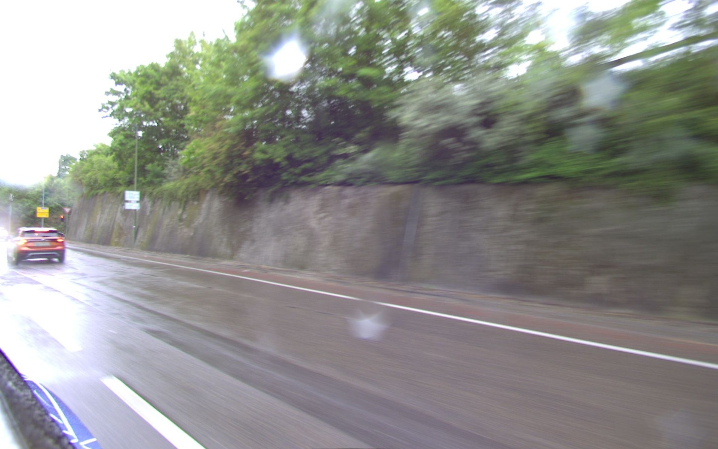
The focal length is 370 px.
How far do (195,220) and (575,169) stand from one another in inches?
651

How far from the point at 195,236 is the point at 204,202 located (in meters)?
1.62

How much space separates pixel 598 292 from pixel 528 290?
1.06m

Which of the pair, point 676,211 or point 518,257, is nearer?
point 676,211

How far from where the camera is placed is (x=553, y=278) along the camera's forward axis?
20.9 ft

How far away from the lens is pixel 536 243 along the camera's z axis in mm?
6735

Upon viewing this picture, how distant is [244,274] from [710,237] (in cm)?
1109

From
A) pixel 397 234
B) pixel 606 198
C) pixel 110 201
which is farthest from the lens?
pixel 110 201

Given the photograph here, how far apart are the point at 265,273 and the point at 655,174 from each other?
9.97 meters

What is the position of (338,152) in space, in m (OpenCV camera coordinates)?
(-0.48, -2.15, 11.72)

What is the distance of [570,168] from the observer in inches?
262

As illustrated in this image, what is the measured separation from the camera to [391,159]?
1024 centimetres

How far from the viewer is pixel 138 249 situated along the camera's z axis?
23667mm

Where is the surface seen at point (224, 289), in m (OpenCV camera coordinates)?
(-5.29, 2.64, 15.27)

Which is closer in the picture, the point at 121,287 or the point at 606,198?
the point at 606,198

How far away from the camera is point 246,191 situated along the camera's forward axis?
15224 millimetres

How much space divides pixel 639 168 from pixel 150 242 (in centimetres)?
2351

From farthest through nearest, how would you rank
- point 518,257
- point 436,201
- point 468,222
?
1. point 436,201
2. point 468,222
3. point 518,257

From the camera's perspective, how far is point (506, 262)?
7.03 meters

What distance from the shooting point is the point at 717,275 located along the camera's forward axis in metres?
4.99

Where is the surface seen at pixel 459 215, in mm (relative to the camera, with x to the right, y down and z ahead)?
(2269, -153, 7958)

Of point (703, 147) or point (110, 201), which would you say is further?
point (110, 201)

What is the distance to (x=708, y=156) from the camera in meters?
5.41
